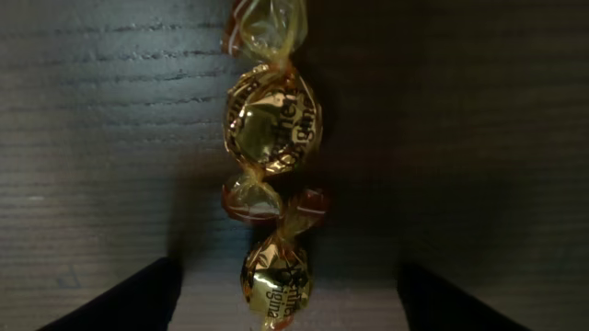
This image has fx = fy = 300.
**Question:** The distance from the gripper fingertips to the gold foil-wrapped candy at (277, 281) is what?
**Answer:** 18 millimetres

